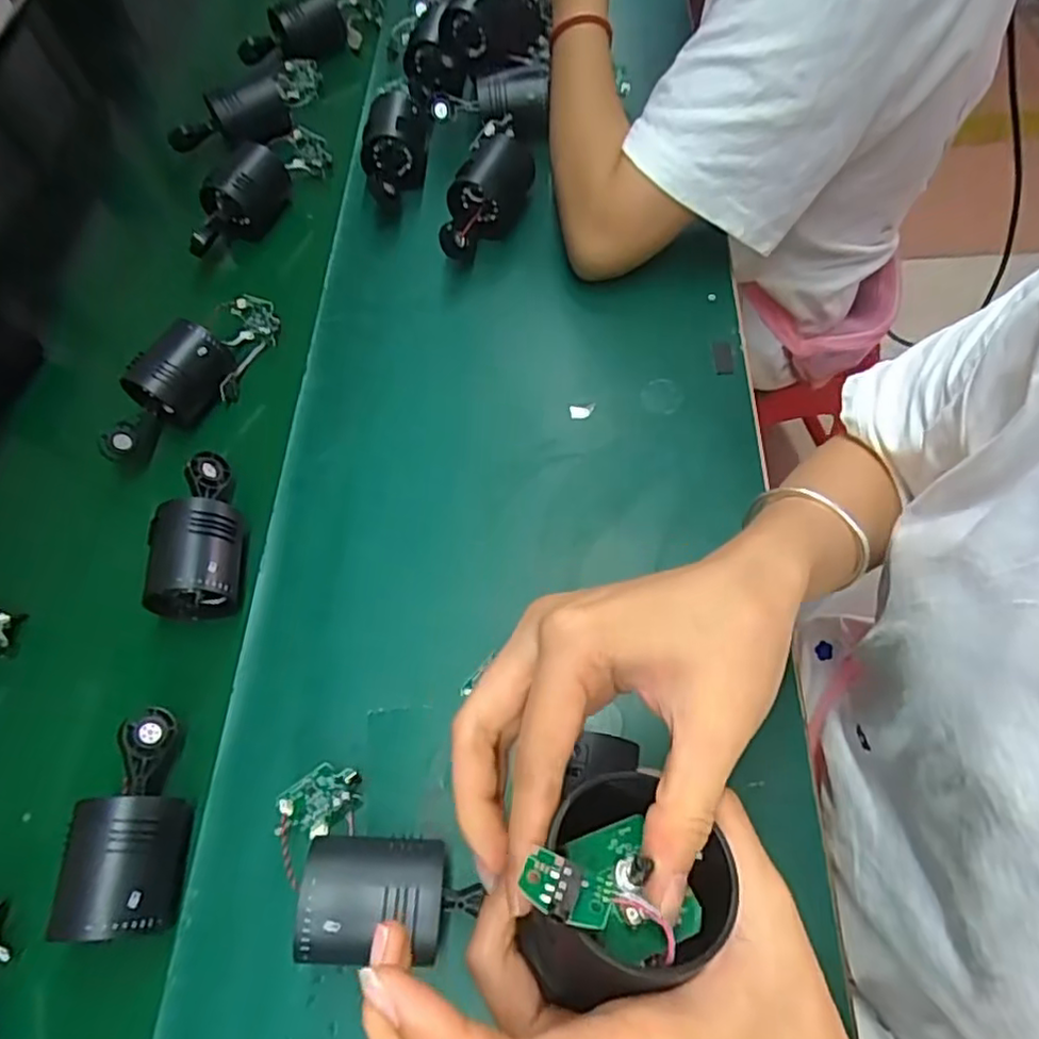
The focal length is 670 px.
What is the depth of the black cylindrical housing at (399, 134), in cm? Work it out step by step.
Endpoints: (406, 91), (397, 192)
Actual size ≈ 9.7 cm
Size in the image = √((406 - 397)² + (192 - 91)²) = 101 px
Distance = focal length · actual size / size in the image = 670 · 9.7 / 101 = 64.3 cm
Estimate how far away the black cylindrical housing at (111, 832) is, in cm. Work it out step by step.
Endpoints: (158, 707), (108, 941)
Actual size ≈ 13.1 cm
Size in the image = √((158 - 108)² + (941 - 707)²) = 239 px
Distance = focal length · actual size / size in the image = 670 · 13.1 / 239 = 36.7 cm
